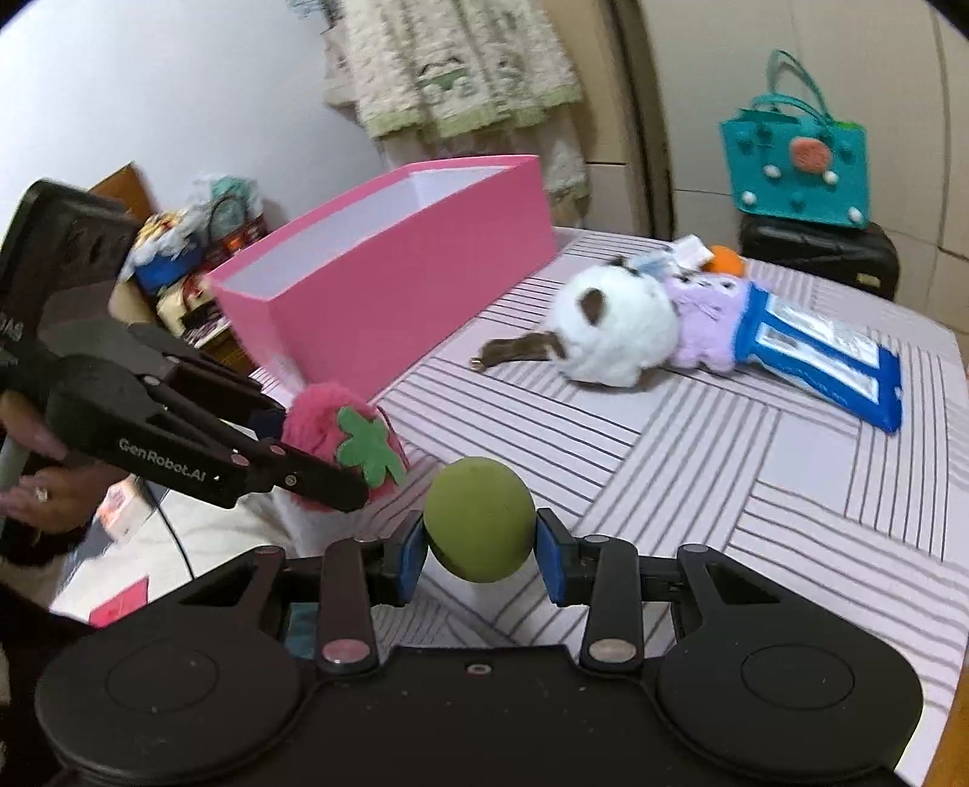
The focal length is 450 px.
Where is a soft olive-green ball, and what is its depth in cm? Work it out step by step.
Location: (479, 509)
Opposite edges: (424, 520), (535, 520)
Apparent size = 535 - 424 = 111 px
Actual size ≈ 3.3 cm
Distance = focal length · actual size / apparent size = 450 · 3.3 / 111 = 13.4 cm
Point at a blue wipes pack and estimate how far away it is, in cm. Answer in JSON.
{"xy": [812, 351], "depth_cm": 22.4}
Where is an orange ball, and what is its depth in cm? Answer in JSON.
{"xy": [725, 261], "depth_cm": 29.4}
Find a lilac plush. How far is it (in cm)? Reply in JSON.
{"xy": [711, 301], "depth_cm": 26.7}
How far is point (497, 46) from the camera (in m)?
0.809
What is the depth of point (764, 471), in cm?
20.4
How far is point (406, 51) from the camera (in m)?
0.715
